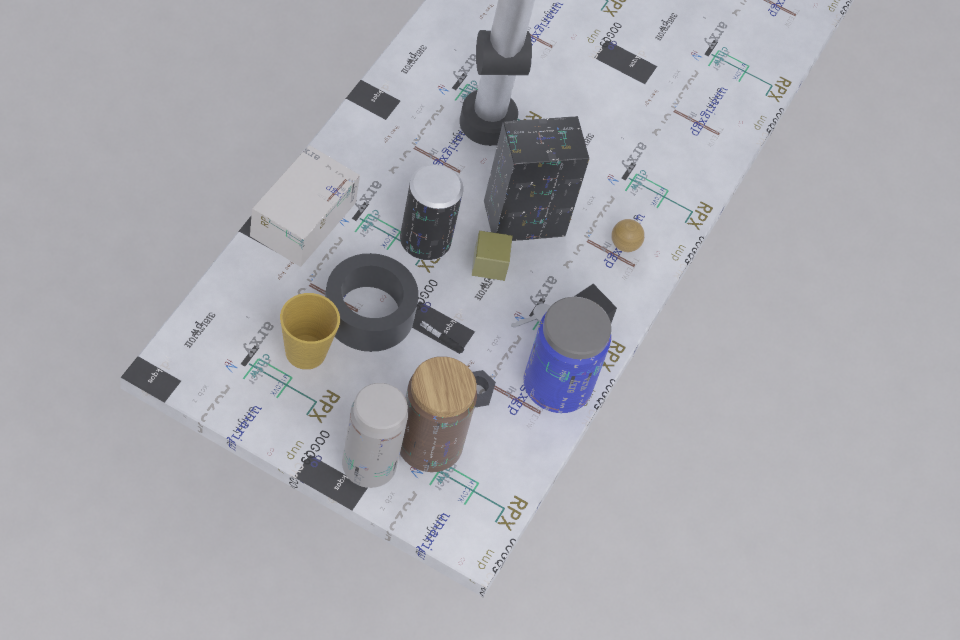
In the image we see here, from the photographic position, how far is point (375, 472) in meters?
2.277

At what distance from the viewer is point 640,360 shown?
3277 mm

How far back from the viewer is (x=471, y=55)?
8.819 ft

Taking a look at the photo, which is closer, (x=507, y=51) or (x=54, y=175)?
(x=507, y=51)

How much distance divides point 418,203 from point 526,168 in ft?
0.452

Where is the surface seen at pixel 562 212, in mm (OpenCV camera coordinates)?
(104, -136, 2498)

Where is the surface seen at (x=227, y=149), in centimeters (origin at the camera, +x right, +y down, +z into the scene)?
(-43.3, -29.2, 338.8)

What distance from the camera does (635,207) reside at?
2.589 m

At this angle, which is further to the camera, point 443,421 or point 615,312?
point 615,312

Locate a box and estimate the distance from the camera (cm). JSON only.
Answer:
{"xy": [536, 177], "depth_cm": 241.9}

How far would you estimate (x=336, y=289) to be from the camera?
2.399m

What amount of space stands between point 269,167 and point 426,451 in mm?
1203

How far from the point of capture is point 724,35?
277.2 centimetres

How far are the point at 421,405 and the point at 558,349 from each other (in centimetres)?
18.3

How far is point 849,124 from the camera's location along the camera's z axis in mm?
3615

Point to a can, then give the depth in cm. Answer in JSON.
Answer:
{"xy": [431, 212], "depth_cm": 240.6}

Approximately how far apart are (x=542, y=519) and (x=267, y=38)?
1040 millimetres

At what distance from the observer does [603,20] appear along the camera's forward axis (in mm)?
2756
